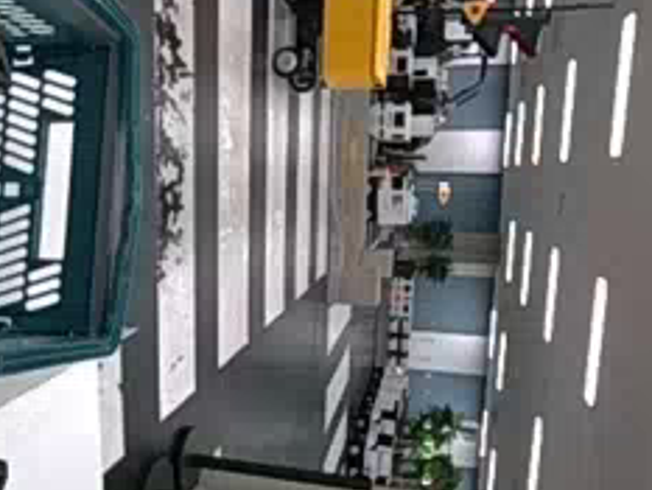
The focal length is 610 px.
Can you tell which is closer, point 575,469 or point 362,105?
point 575,469

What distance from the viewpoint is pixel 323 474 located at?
2.725m

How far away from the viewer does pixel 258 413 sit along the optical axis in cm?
414.7

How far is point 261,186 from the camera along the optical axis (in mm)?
3924

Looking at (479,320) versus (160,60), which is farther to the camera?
(479,320)

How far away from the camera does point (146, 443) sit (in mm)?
2410

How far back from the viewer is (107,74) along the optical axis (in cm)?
36.5

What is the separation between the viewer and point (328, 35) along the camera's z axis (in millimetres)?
4032

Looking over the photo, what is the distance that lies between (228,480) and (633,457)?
3452mm

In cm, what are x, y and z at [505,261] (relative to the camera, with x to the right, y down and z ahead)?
(358.2, 36.1, 1299.1)

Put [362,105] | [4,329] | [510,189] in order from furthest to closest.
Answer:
[510,189] > [362,105] > [4,329]

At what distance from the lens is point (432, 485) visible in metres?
9.973

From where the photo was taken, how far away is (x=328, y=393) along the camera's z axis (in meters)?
7.221

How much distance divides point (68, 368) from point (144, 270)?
5.987ft

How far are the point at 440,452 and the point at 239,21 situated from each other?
885.1 centimetres

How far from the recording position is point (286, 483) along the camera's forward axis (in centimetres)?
302.1

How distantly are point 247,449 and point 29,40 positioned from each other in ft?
12.737

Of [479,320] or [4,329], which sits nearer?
[4,329]

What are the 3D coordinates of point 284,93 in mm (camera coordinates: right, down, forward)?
(-316, -1085, 4418)

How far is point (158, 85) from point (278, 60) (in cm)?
177.1

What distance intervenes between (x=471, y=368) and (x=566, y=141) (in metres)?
7.238

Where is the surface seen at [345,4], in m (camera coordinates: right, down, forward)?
(0.107, -1.523, 3.963)

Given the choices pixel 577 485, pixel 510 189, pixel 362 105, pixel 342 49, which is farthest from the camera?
pixel 510 189
